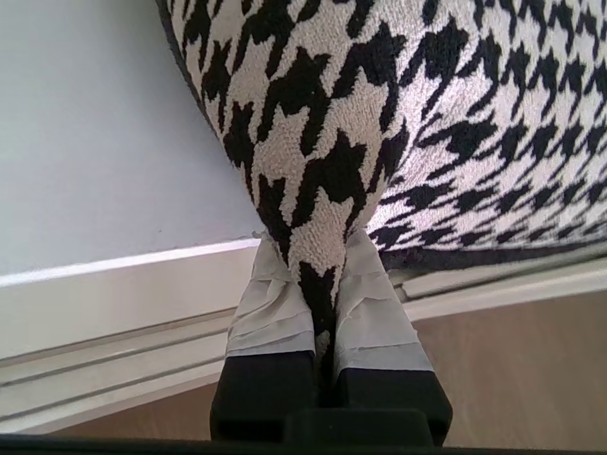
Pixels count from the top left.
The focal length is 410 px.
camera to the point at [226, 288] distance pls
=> 25.3 in.
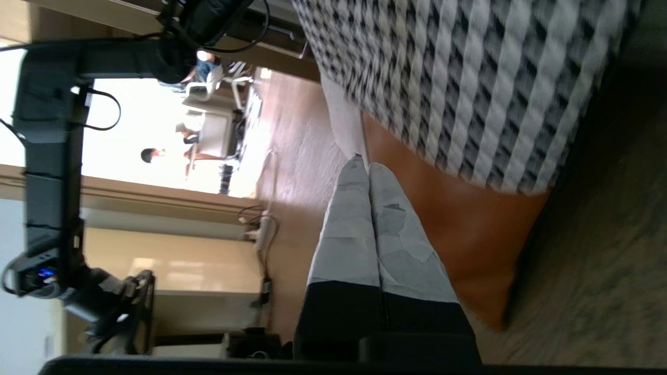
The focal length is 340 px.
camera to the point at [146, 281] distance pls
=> 30.7 in.
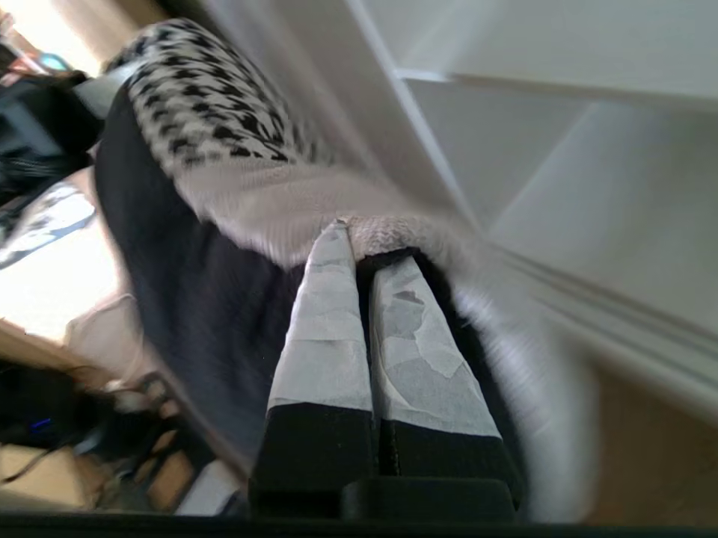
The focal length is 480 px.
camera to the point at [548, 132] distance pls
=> 38.7 in.
